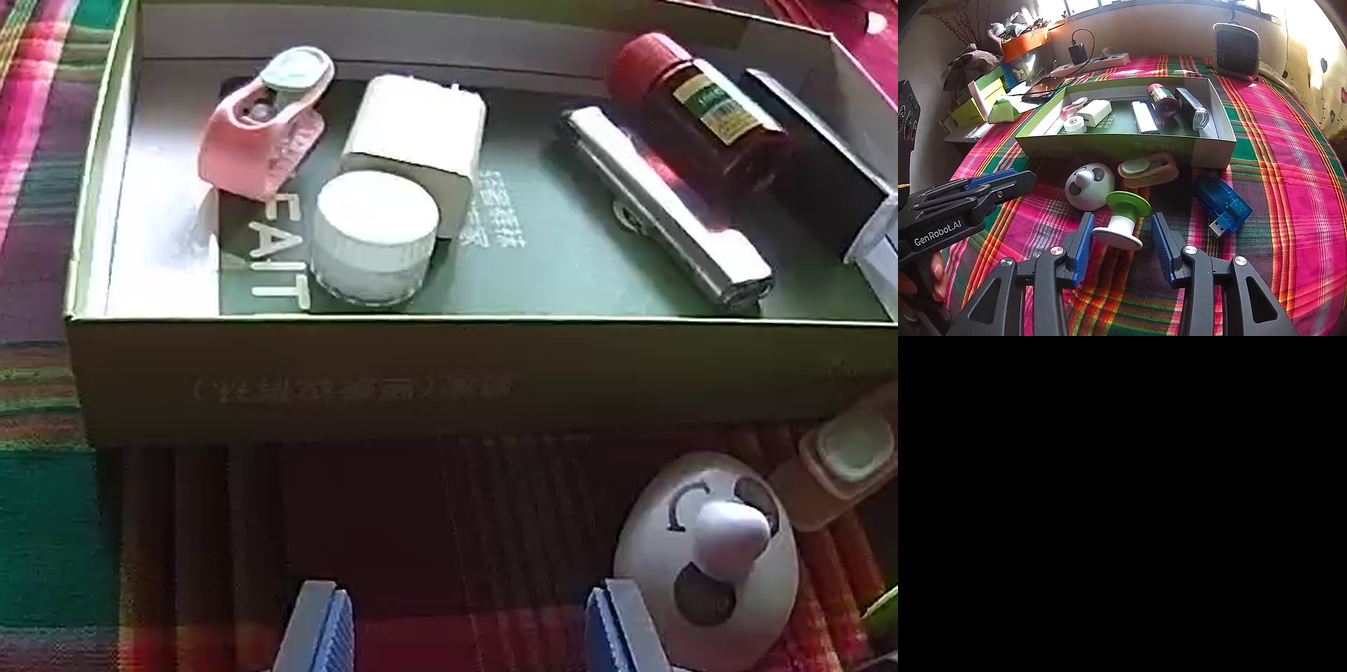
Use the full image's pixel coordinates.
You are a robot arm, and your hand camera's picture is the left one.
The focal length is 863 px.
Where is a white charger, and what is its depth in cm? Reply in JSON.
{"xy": [417, 127], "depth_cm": 20.4}
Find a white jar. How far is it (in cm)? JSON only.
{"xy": [375, 240], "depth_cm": 17.7}
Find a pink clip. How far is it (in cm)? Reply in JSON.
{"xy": [263, 120], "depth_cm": 20.0}
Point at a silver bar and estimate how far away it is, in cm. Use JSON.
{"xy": [669, 205], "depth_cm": 22.2}
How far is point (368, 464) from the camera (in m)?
0.167
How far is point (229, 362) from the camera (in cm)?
14.2
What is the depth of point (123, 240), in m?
0.188
